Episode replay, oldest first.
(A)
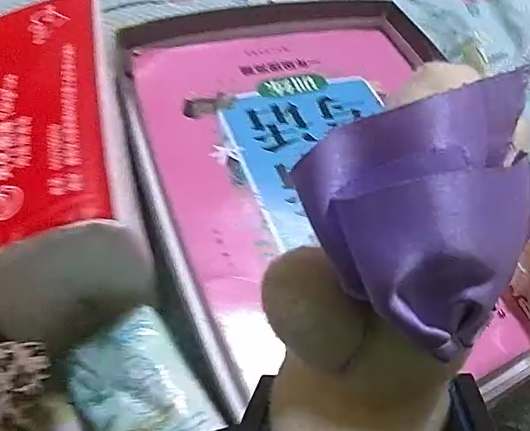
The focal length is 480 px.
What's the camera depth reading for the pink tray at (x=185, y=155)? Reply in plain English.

The camera's distance to the pink tray at (x=185, y=155) comes out to 283 mm.

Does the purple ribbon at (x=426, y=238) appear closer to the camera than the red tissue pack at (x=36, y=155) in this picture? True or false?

True.

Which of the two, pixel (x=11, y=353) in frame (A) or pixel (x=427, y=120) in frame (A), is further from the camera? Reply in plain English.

Between pixel (x=11, y=353) in frame (A) and pixel (x=427, y=120) in frame (A), the more distant from the lens is pixel (x=11, y=353) in frame (A).

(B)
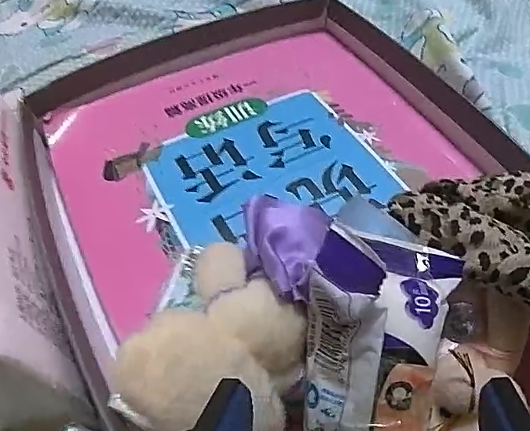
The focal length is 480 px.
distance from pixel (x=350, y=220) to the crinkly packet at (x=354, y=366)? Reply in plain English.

The straight-line distance between pixel (x=350, y=220) and the crinkly packet at (x=354, y=366) is 44 mm.

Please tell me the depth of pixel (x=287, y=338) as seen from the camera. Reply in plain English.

The distance from the camera to pixel (x=287, y=338) is 144 mm.

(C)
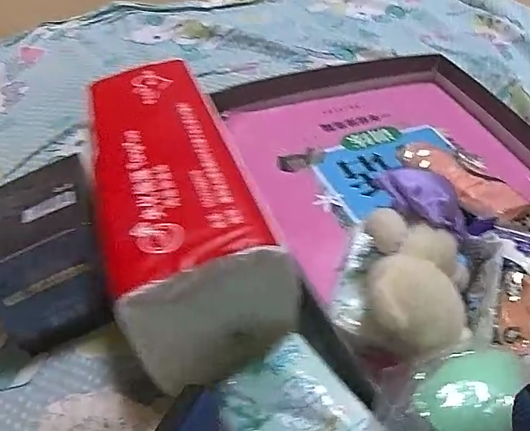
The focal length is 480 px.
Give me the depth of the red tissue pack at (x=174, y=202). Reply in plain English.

The red tissue pack at (x=174, y=202) appears at a camera distance of 202 mm.

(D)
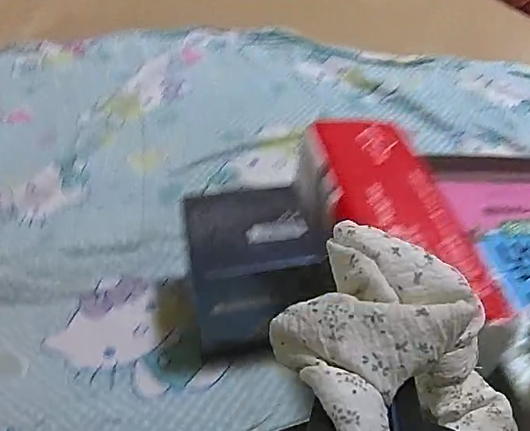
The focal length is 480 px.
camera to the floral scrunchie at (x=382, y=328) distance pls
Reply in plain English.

The floral scrunchie at (x=382, y=328) sits 102 mm from the camera.

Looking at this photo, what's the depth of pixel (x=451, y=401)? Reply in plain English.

Pixel (x=451, y=401) sits 119 mm from the camera.

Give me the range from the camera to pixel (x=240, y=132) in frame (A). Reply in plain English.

Pixel (x=240, y=132) in frame (A) sits 297 mm from the camera.

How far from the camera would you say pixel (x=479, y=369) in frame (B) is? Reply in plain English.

Measured from the camera, pixel (x=479, y=369) in frame (B) is 148 mm away.

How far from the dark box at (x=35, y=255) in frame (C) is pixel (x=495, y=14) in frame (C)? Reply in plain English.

Straight-line distance, pixel (x=495, y=14) in frame (C) to the dark box at (x=35, y=255) in frame (C): 581 mm.

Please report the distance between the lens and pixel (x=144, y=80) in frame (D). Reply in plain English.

Pixel (x=144, y=80) in frame (D) sits 478 mm from the camera.

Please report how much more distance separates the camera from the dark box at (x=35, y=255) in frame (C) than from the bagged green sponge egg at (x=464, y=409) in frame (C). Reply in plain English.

The distance from the camera to the dark box at (x=35, y=255) in frame (C) exceeds that to the bagged green sponge egg at (x=464, y=409) in frame (C) by 72 mm.

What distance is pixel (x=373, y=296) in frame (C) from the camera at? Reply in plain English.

Pixel (x=373, y=296) in frame (C) sits 192 mm from the camera.

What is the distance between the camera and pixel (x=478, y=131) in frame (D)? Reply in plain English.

Looking through the camera, pixel (x=478, y=131) in frame (D) is about 489 mm away.

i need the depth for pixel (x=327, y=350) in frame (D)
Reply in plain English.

Pixel (x=327, y=350) in frame (D) lies at roughly 101 mm from the camera.

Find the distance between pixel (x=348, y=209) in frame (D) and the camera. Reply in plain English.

Measured from the camera, pixel (x=348, y=209) in frame (D) is 254 mm away.

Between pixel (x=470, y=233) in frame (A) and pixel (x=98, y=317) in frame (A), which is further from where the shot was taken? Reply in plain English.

Comparing pixel (x=470, y=233) in frame (A) and pixel (x=98, y=317) in frame (A), the more distant object is pixel (x=98, y=317) in frame (A).

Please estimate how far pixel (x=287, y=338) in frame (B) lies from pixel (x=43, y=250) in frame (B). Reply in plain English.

The actual distance between pixel (x=287, y=338) in frame (B) and pixel (x=43, y=250) in frame (B) is close to 123 mm.

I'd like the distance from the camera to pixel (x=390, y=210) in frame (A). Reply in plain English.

Pixel (x=390, y=210) in frame (A) appears at a camera distance of 69 mm.

